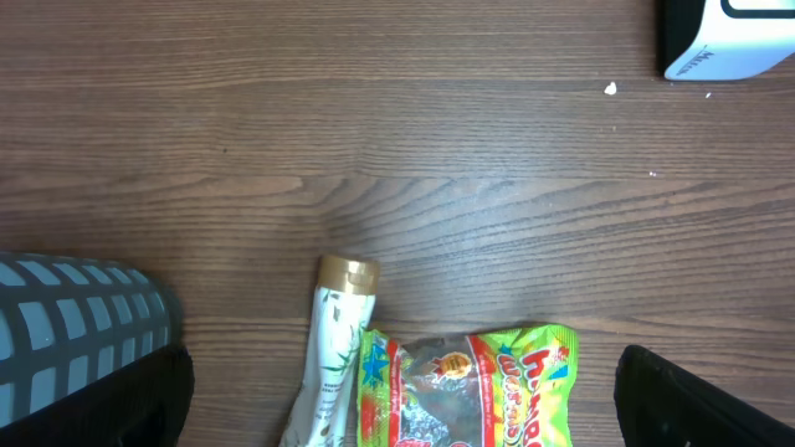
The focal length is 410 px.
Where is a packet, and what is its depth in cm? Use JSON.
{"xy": [465, 390], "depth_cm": 30.5}
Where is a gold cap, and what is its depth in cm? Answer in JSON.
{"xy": [349, 273], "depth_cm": 30.3}
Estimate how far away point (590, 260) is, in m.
0.354
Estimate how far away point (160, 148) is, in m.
0.356
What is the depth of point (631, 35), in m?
0.367
